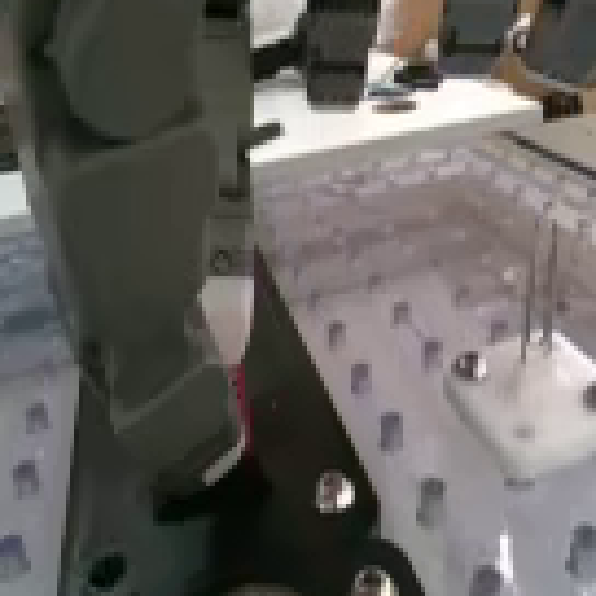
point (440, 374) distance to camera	185 millimeters.
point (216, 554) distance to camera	128 millimeters.
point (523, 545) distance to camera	131 millimeters.
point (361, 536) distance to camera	127 millimeters.
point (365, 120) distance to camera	734 millimeters.
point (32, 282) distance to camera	280 millimeters.
